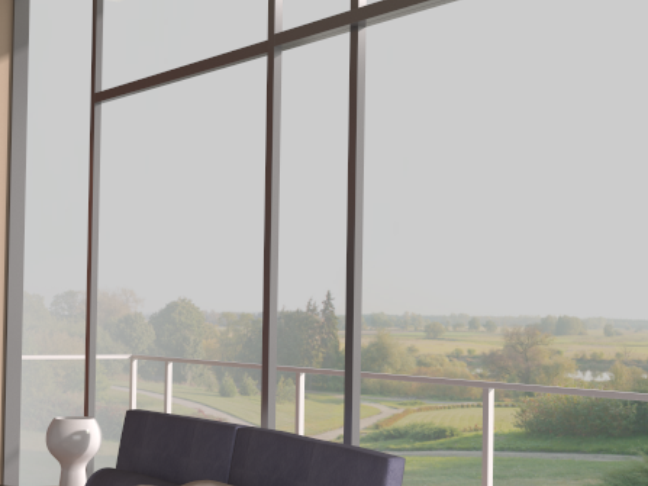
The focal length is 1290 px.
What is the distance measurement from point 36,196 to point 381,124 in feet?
21.9

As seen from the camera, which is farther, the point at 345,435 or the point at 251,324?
the point at 251,324

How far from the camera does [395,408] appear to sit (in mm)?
23720

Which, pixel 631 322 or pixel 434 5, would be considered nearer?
pixel 434 5

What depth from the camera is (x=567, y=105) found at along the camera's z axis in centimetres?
2379

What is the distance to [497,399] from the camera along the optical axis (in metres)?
23.6

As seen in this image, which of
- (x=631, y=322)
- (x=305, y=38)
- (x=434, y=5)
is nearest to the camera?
(x=434, y=5)

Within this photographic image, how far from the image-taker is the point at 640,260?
23.5m

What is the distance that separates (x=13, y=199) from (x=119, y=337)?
17.3 m

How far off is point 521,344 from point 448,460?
8.27 feet

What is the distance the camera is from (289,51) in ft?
79.6

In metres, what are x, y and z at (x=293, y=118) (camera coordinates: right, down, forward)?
(-0.57, -2.33, 24.19)

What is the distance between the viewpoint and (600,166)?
77.6ft

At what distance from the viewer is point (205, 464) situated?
444 centimetres

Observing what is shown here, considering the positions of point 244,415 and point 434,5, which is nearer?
point 434,5

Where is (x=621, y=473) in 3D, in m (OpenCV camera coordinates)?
(5.43, 4.21, 23.32)

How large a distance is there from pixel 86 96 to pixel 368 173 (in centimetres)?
557

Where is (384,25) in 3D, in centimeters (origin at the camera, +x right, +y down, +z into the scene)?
(114, -406, 2415)

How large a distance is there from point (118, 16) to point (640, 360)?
11686 millimetres

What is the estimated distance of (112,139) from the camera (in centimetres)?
2444

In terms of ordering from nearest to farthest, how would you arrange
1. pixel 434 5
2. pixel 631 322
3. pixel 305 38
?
1. pixel 434 5
2. pixel 305 38
3. pixel 631 322

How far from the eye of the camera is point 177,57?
2442 centimetres

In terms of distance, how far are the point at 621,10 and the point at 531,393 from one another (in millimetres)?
7247
